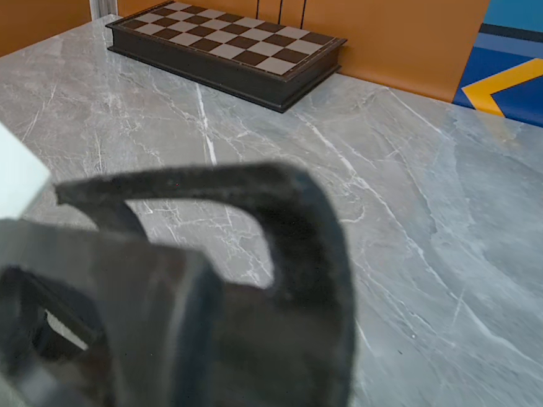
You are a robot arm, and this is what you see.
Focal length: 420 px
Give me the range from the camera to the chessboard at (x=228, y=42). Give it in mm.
Approximately 568 mm
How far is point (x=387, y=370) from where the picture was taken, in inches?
Approximately 11.8 in
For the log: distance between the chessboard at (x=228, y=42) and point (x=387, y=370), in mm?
Approximately 419 mm
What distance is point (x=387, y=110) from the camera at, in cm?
Approximately 54.3 cm
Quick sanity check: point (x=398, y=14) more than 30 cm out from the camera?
Yep
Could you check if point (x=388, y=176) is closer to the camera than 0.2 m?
Nope
